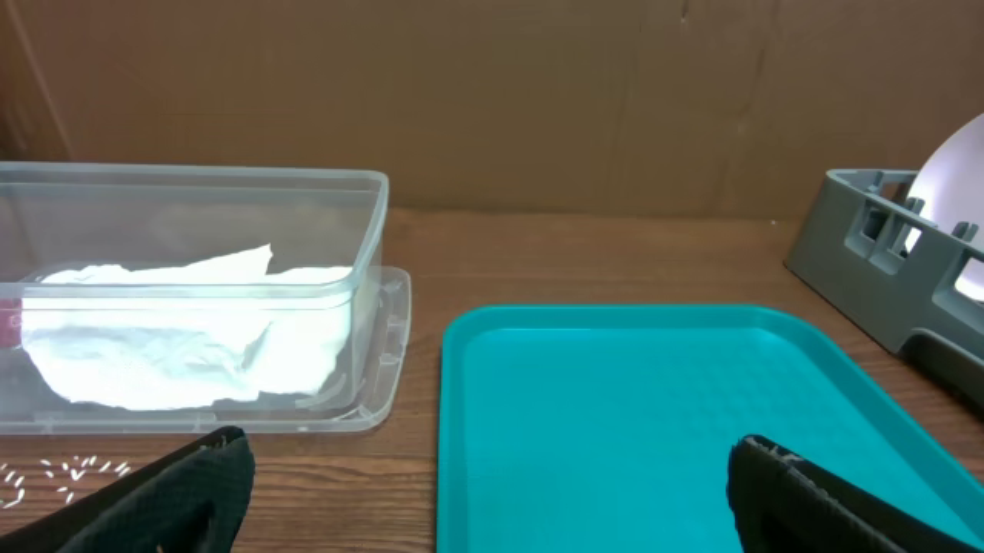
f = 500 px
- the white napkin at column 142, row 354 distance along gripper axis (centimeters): 18
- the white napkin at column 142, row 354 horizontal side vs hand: left
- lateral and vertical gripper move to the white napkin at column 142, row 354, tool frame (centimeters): left: 22, down: 10
